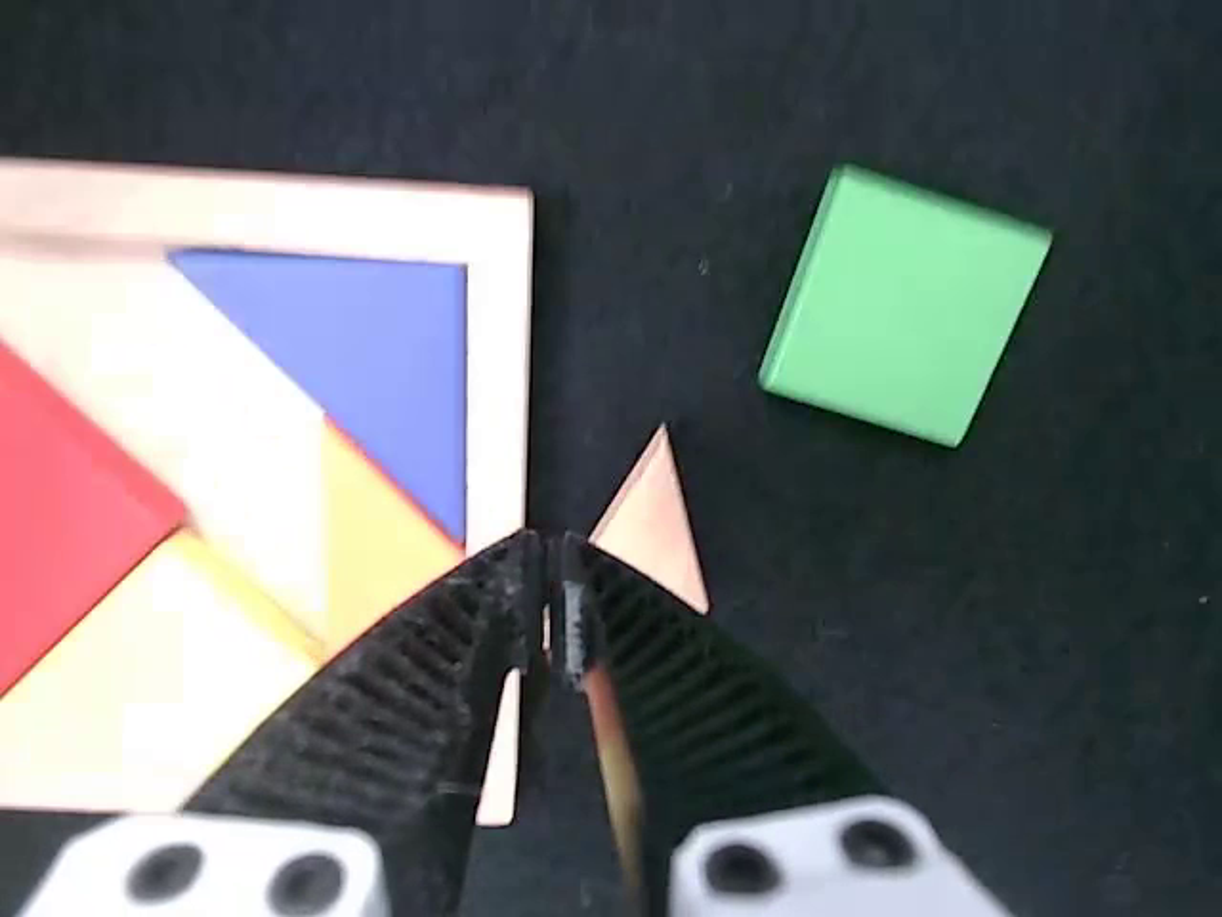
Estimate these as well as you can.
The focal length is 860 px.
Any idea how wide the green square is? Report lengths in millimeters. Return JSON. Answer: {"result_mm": 36}
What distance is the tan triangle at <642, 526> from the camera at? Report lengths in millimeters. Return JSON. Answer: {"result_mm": 153}
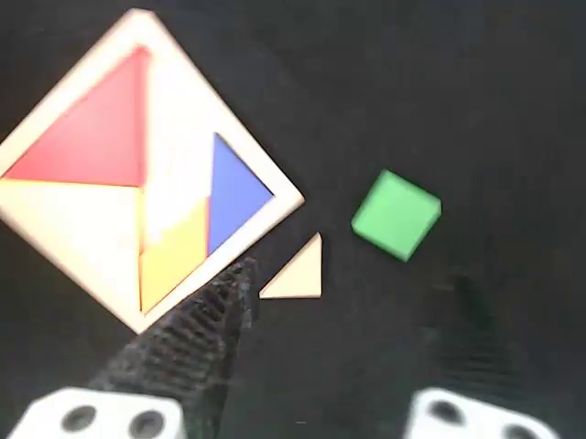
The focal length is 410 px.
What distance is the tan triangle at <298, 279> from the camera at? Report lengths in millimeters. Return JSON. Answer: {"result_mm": 242}
